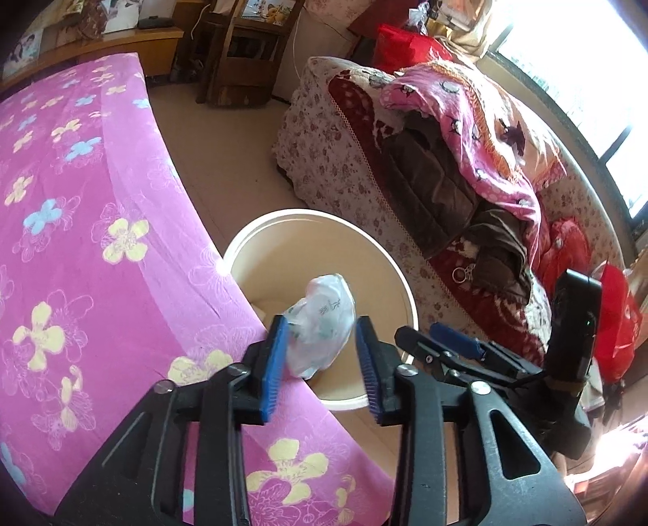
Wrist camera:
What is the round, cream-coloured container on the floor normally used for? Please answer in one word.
Waste
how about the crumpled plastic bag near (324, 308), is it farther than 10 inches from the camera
no
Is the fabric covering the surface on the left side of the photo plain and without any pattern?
No, the fabric has a floral pattern.
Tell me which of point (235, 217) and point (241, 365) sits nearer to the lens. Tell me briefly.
Point (241, 365) is nearer.
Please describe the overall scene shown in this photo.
The photo shows a cluttered indoor room viewed from above, with black gripper jaws extending in from the lower edge. A surface covered in purple floral fabric is on the left, and a piece of furniture with a patterned cover, piled with clothes and fabrics, is on the right beside a bright window. A round, cream-coloured bin stands between them, and wooden furniture is visible in the background.
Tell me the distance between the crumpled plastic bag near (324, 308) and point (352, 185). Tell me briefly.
It comes to 23.6 inches.
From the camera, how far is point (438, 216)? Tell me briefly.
About 19.0 inches.
